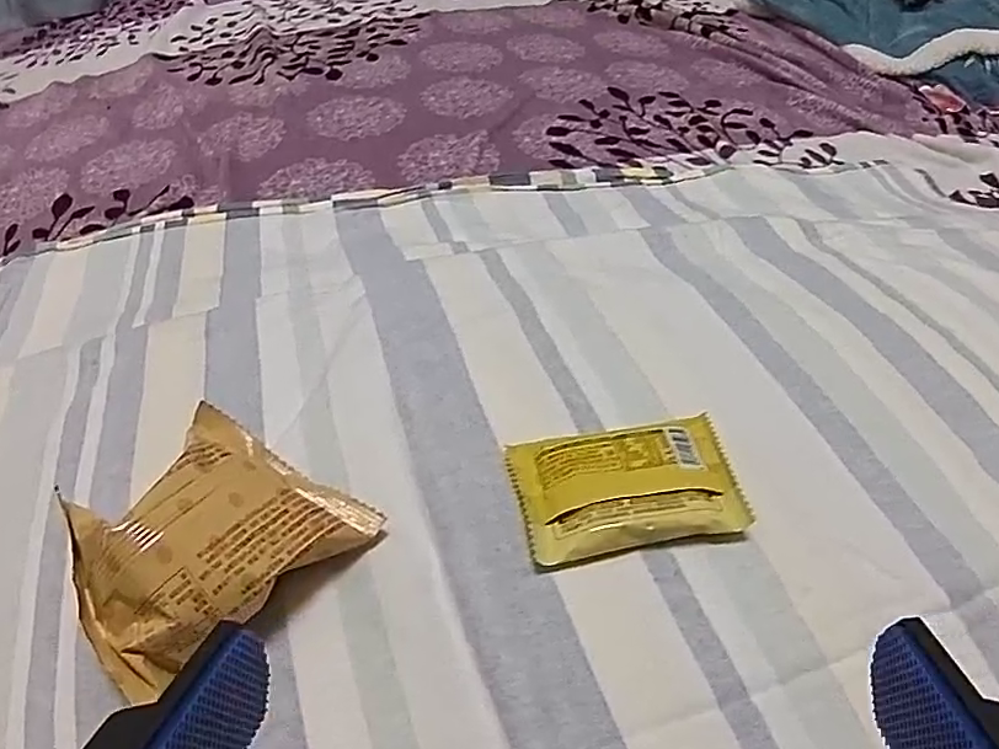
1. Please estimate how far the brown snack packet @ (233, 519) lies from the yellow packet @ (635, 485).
Looks like 13.4 centimetres.
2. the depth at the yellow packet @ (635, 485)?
It's 26.1 centimetres away.
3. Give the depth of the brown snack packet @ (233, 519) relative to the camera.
Depth: 21.4 centimetres.
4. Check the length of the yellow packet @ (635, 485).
Approximately 7.7 centimetres.
